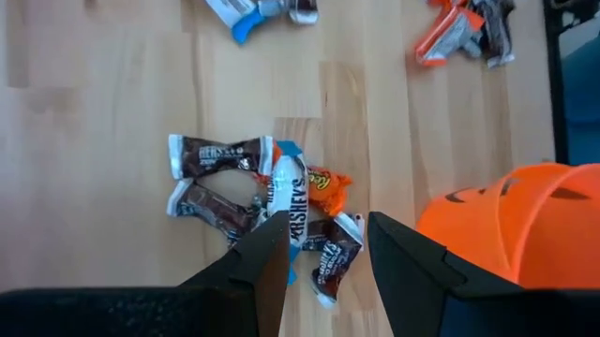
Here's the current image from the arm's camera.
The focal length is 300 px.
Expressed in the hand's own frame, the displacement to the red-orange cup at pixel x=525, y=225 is 11.5 cm to the right, 3.1 cm down and 5.2 cm forward.
